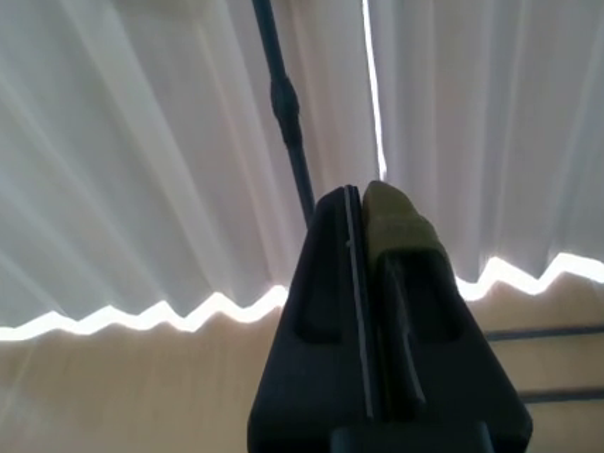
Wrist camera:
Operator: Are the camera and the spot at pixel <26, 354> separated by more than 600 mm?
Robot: Yes
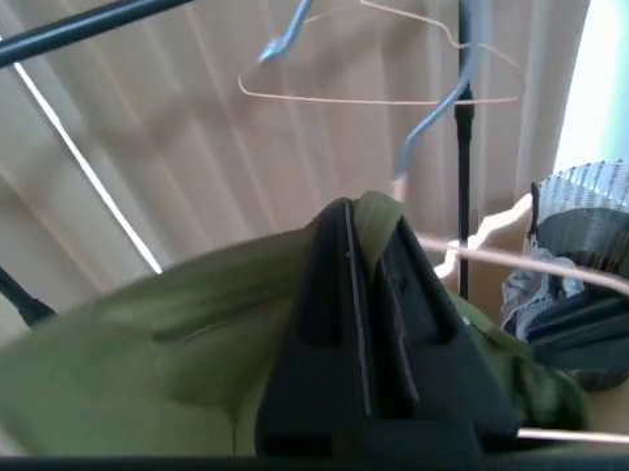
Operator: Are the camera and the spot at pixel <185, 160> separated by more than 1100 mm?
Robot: No
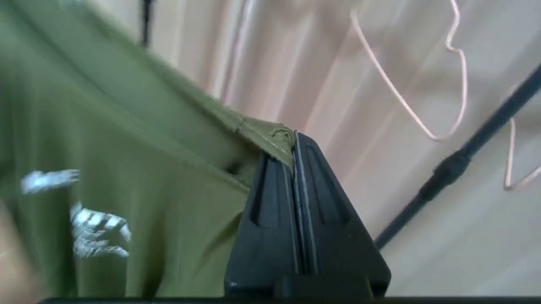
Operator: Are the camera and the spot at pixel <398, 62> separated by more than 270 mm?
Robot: Yes
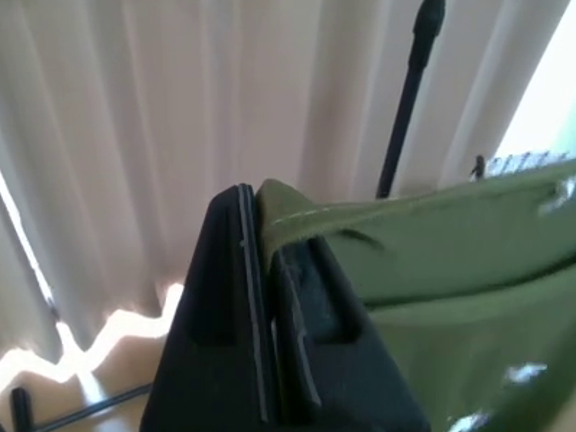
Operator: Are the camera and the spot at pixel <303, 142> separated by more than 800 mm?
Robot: Yes
